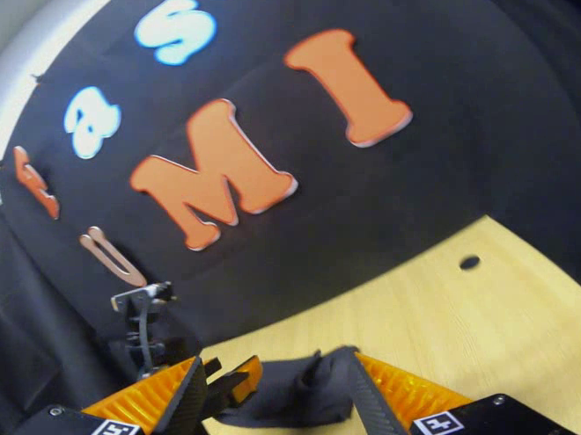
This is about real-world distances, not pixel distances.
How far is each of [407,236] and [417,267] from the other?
107 millimetres

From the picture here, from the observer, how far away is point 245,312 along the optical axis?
2.711ft

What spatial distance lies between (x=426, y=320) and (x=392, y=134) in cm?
46.1

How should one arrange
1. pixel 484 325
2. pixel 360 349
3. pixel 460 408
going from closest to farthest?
pixel 460 408 < pixel 484 325 < pixel 360 349

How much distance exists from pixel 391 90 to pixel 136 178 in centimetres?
65.8

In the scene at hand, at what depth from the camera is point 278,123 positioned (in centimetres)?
59.4

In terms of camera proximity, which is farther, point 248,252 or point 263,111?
point 248,252

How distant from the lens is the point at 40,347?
687 mm

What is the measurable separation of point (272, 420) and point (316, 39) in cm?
91.1

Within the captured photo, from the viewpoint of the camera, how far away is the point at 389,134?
0.574 m

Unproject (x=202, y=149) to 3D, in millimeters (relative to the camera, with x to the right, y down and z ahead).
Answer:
(-201, -183, 620)

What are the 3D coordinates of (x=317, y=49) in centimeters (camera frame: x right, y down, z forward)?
(6.5, -40.4, 49.5)

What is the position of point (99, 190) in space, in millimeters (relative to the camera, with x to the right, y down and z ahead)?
(-534, -99, 662)

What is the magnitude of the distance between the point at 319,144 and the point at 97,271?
0.819 m

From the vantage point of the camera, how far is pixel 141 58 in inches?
19.95

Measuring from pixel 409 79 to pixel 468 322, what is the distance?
0.574 m

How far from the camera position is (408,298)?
2.024 feet

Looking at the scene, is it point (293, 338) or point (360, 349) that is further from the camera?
point (293, 338)

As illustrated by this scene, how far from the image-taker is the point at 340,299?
0.789m

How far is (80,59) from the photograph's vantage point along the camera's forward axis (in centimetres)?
48.5

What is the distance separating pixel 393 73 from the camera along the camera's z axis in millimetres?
503

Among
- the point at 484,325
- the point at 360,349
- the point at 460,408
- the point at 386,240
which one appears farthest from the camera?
the point at 386,240

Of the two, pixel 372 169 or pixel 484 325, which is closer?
pixel 484 325
